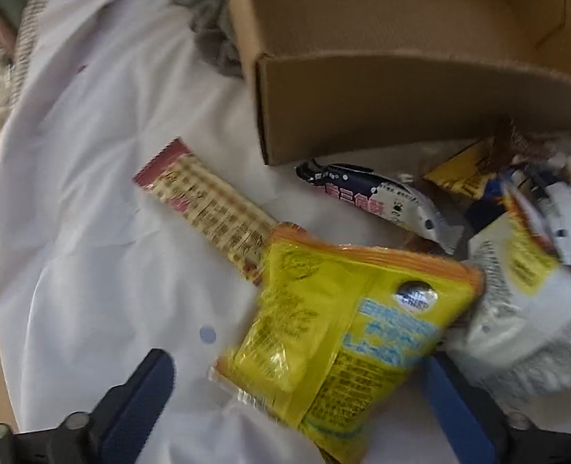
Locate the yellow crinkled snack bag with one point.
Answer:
(347, 326)

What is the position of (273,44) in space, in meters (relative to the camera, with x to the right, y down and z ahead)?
(-0.008, -0.111, 0.167)

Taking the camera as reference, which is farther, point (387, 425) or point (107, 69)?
point (107, 69)

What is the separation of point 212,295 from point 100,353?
7.1 cm

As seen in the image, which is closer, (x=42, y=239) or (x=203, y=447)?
(x=203, y=447)

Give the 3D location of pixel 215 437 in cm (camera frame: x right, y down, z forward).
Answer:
(-3.4, 9.6, 12.7)

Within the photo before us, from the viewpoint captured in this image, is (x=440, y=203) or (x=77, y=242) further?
(x=77, y=242)

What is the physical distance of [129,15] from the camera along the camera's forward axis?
22.3 centimetres

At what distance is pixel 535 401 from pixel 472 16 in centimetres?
27.3

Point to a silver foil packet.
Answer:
[529, 342]

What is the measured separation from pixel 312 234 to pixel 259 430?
96 millimetres

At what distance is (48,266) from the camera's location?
0.153m

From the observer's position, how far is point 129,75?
0.640 feet

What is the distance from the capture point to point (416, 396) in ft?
0.412

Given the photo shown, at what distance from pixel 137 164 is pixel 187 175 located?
40 millimetres

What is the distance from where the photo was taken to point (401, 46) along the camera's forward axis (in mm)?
171

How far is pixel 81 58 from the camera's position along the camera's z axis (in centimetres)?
21.2

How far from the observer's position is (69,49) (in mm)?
223

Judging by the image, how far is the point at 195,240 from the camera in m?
0.154

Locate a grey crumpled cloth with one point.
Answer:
(211,28)
